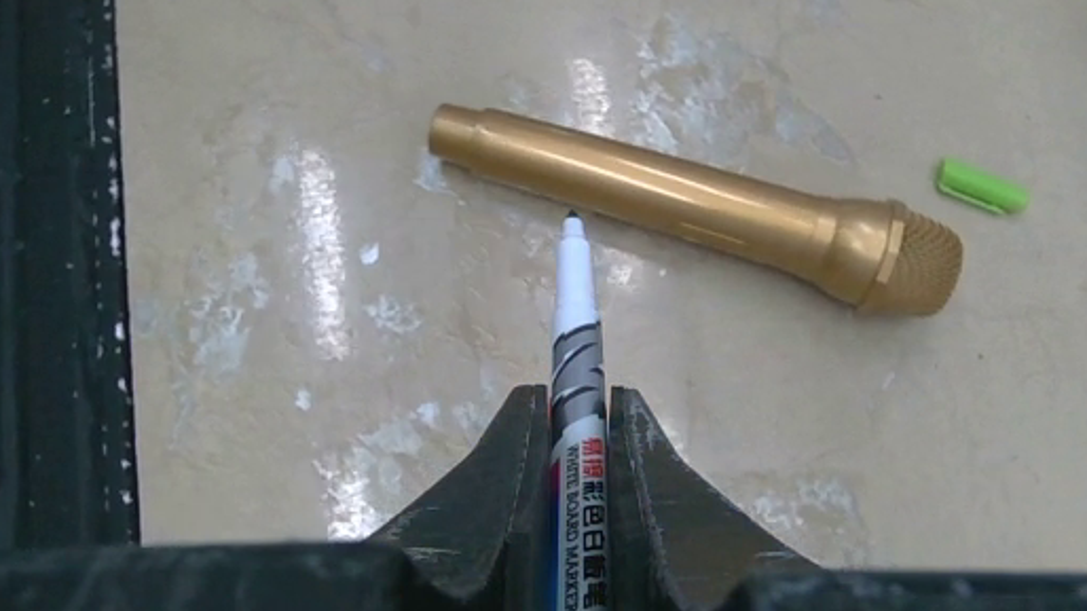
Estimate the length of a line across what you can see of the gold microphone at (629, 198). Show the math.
Physical span ≈ 22.7 cm
Endpoints: (437, 155), (958, 273)
Apparent span = √((958 − 437)² + (273 − 155)²) = 534 px
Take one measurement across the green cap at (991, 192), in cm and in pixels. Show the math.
Physical span ≈ 4.4 cm
Endpoints: (937, 171), (1026, 206)
Apparent span = √((1026 − 937)² + (206 − 171)²) = 96 px
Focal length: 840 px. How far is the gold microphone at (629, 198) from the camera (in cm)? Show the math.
Depth = focal length × physical span / apparent span = 840 × 22.7 / 534 = 35.7 cm
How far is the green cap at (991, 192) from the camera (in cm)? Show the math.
Depth = focal length × physical span / apparent span = 840 × 4.4 / 96 = 38.5 cm
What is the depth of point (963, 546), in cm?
34.8
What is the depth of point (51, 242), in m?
0.367
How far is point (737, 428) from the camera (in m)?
0.359
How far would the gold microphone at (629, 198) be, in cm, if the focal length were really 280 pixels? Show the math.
Depth = focal length × physical span / apparent span = 280 × 22.7 / 534 = 11.9 cm
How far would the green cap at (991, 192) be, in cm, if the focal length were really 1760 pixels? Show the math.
Depth = focal length × physical span / apparent span = 1760 × 4.4 / 96 = 80.7 cm
